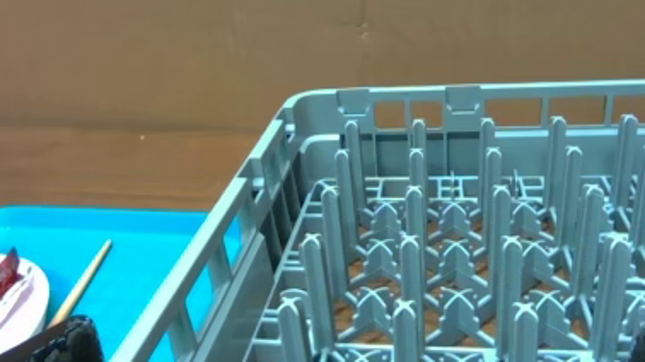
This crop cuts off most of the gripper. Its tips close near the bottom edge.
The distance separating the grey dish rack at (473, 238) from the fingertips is 34.3 cm.
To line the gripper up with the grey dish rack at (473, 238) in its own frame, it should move 8.2 cm to the right and 17.1 cm down.
